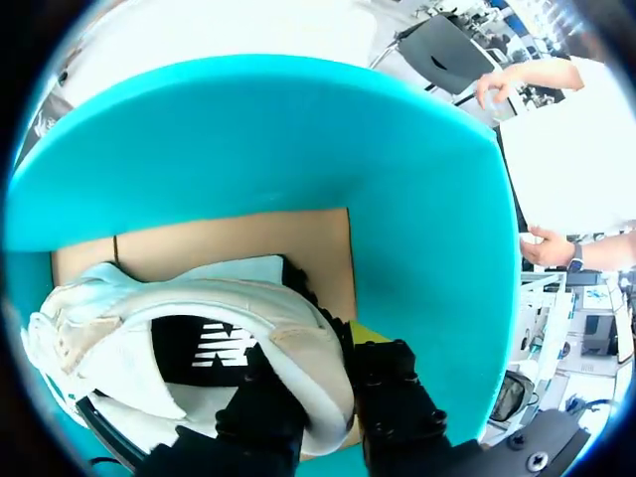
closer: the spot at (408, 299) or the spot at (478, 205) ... the spot at (478, 205)
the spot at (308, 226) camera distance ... 17 cm
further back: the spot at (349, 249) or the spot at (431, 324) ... the spot at (349, 249)
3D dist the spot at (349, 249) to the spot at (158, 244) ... 16 cm
